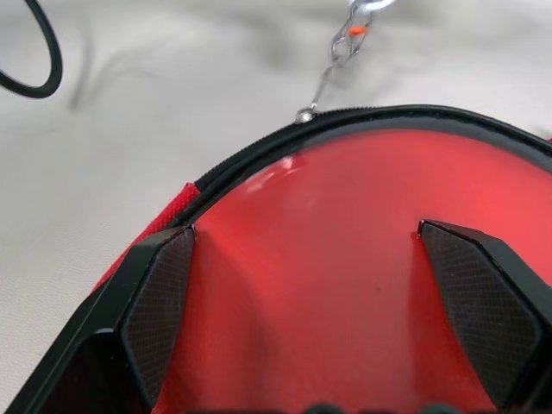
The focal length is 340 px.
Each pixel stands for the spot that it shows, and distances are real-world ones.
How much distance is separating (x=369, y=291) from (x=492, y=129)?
0.244 ft

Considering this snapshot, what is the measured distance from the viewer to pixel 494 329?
6.8 cm

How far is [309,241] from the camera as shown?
103mm

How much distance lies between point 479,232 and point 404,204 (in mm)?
29

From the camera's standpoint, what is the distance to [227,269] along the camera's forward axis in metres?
0.099

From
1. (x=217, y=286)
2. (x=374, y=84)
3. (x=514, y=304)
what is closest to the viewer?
(x=514, y=304)

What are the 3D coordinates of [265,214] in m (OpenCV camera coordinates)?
(-0.002, 0.002, 0.106)

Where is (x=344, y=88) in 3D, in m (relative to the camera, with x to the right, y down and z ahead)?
(0.033, -0.055, 0.156)

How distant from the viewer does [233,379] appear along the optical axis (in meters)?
0.085

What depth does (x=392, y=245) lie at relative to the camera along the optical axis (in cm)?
10.3

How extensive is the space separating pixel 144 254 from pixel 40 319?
2.34 inches

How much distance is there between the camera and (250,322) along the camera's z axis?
0.092 m

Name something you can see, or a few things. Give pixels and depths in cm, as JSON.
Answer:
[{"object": "table tennis paddle", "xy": [346, 285], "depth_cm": 9.7}]

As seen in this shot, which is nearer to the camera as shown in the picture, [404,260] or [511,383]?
[511,383]

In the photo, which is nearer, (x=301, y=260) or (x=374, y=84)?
(x=301, y=260)

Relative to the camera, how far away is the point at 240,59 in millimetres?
171

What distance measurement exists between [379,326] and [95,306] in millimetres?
69

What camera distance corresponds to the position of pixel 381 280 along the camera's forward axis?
0.098 meters
